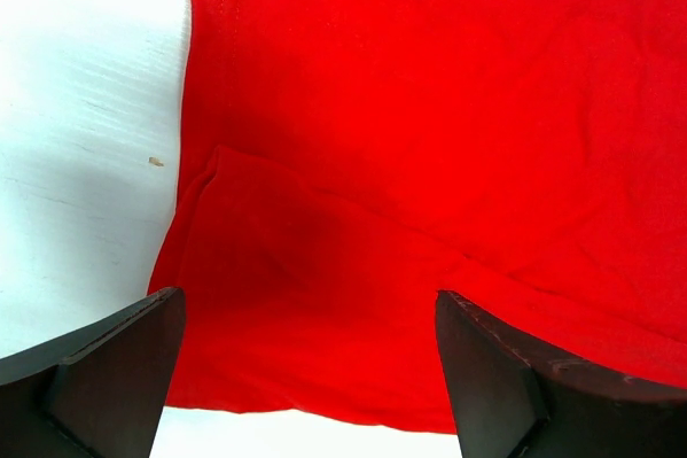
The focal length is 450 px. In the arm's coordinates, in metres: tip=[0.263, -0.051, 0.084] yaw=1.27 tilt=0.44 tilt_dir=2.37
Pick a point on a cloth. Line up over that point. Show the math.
Cloth: pixel (403, 134)
Spot straight below the gripper: (280, 211)
Gap right in the image ≈ 0.058 m
Gap up in the image ≈ 0.034 m
Image right, in the arm's axes = (cos(yaw), sin(yaw)) = (cos(1.27), sin(1.27)) = (0.296, 0.955)
Image up, in the arm's axes = (-sin(yaw), cos(yaw)) = (-0.955, 0.296)
Move = gap right * image right + gap up * image up = 0.058 * (0.296, 0.955) + 0.034 * (-0.955, 0.296) = (-0.015, 0.065) m
Target = tip + move = (0.263, -0.051) + (-0.015, 0.065) = (0.248, 0.014) m
Length of the move = sqrt((-0.015)^2 + 0.065^2) = 0.067 m
Lined up to begin with (within 0.02 m)? 0.067 >= 0.02, so no
